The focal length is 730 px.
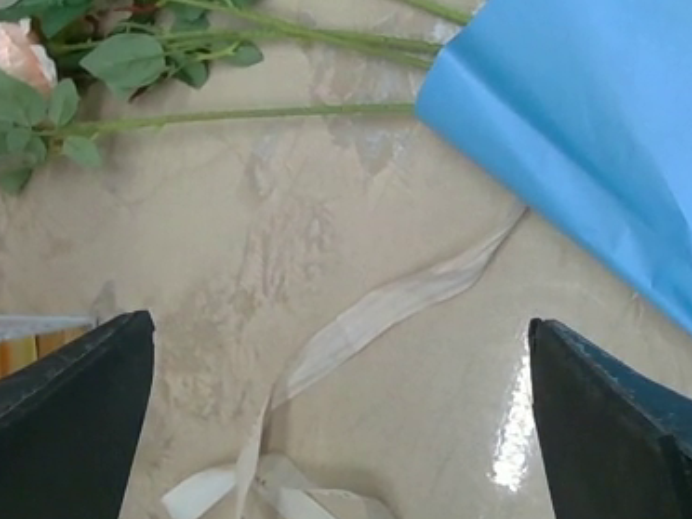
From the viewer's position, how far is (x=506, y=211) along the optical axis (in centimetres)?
40.0

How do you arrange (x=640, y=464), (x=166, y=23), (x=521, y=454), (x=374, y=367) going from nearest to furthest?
1. (x=640, y=464)
2. (x=521, y=454)
3. (x=374, y=367)
4. (x=166, y=23)

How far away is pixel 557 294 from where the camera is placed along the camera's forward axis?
1.279 feet

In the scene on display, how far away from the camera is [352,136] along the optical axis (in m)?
0.44

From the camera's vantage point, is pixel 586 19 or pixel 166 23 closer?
pixel 586 19

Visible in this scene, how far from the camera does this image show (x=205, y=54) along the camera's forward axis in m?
0.47

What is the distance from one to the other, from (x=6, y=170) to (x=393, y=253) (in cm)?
29.1

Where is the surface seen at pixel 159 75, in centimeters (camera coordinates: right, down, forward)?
(-12.4, -12.3, 48.0)

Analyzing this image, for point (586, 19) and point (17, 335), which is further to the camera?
point (17, 335)

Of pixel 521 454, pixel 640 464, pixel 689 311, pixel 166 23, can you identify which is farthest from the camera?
pixel 166 23

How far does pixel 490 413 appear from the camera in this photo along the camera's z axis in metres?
0.41

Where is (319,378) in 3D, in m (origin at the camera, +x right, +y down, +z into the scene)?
(-0.016, 0.073, 0.459)

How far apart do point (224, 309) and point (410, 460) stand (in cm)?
15.6

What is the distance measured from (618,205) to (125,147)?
345 mm

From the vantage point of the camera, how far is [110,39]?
0.48m

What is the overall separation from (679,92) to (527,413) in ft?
0.61

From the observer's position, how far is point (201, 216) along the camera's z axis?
1.620 feet

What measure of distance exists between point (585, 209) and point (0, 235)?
0.46 metres

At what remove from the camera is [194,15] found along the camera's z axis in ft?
1.57

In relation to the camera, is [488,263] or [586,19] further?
[488,263]

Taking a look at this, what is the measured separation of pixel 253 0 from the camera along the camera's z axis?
1.533 feet

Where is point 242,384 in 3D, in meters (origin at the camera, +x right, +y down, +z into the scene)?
(-0.067, 0.081, 0.484)

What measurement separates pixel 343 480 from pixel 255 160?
0.21 metres
